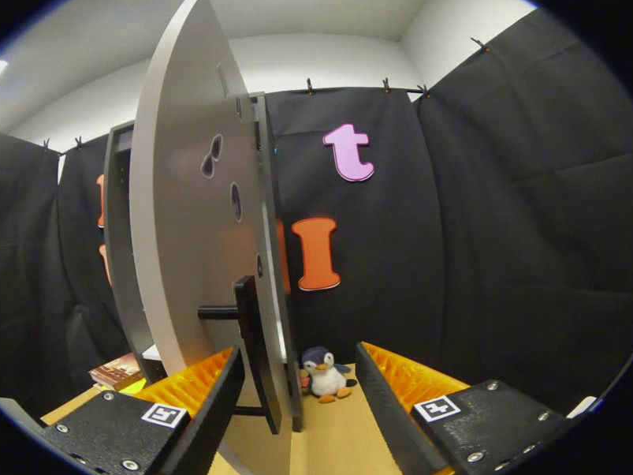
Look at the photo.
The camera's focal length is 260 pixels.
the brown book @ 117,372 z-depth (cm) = 57.5
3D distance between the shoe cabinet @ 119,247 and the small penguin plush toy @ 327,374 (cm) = 69.1
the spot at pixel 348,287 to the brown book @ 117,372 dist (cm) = 97.2
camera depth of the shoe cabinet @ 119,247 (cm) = 46.0
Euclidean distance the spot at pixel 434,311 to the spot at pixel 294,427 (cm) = 77.3
